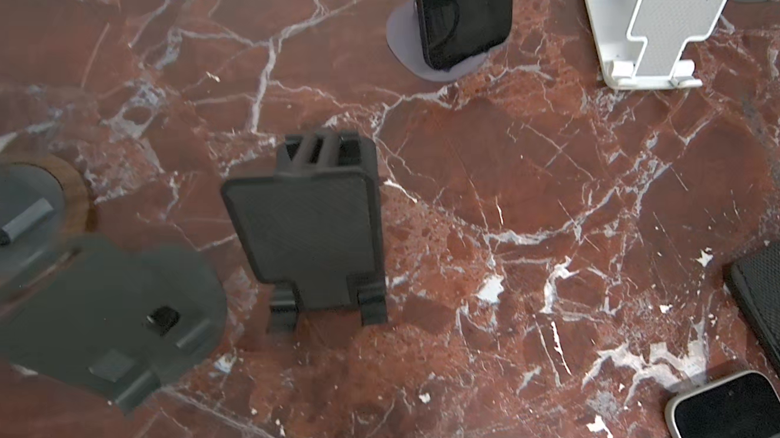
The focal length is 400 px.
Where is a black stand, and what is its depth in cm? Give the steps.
Pixel: (304, 213)
Endpoints: (238, 236), (380, 224)
Size in pixels = √((380 − 238)² + (236 − 224)²) = 143 px
Real size ≈ 6.9 cm
Distance = focal length × real size ÷ size in pixels = 400 × 6.9 ÷ 143 = 19.3 cm
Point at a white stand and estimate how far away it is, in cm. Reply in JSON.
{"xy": [653, 0], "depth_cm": 27.4}
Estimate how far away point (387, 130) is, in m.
0.30
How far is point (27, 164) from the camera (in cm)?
26.6
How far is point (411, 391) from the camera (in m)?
0.24
